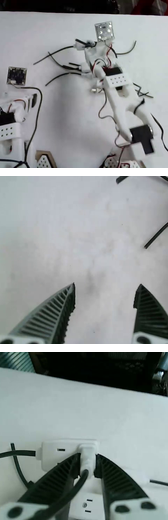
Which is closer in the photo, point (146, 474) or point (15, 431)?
point (146, 474)

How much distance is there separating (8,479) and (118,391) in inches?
10.18

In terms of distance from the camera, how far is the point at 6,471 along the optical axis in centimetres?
24.9

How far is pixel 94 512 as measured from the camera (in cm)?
18.4

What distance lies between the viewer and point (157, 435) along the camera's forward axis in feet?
0.879

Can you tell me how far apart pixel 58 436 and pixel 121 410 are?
12.8cm

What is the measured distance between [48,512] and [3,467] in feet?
0.691

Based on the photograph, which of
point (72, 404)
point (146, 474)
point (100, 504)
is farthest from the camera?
point (72, 404)

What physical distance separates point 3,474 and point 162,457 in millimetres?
245

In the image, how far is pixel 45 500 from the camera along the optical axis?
0.271ft

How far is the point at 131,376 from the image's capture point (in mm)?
489

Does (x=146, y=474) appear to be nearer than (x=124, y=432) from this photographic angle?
Yes

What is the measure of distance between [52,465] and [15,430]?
0.575 feet

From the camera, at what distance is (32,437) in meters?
0.280

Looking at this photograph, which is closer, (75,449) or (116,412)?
(75,449)

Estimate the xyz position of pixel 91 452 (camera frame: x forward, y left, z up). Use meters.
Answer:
(0.126, -0.006, -0.014)

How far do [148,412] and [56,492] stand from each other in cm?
26.0

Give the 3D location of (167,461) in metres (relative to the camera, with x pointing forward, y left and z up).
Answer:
(0.241, -0.128, -0.038)

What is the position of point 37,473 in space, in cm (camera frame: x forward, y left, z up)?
(24.3, 6.9, -5.7)

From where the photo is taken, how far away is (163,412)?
11.55 inches

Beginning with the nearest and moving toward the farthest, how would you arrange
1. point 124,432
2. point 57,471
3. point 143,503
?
point 143,503 < point 57,471 < point 124,432

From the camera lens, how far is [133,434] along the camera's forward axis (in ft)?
0.890

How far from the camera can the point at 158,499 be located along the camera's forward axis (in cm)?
21.2
